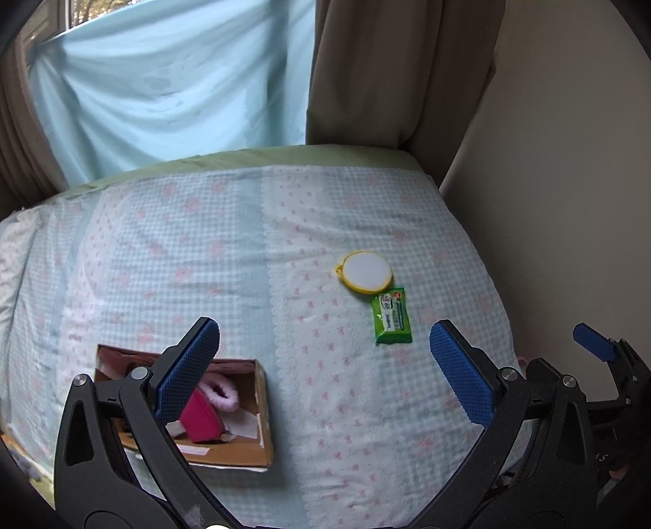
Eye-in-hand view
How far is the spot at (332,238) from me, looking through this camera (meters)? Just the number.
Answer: 0.59
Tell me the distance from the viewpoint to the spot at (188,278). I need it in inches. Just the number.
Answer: 19
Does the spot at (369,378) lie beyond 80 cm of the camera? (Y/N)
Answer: N
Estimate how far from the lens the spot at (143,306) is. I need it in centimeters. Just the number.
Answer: 44
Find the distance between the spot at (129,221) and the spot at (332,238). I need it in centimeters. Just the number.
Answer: 58
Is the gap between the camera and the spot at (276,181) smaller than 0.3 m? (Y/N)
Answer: N
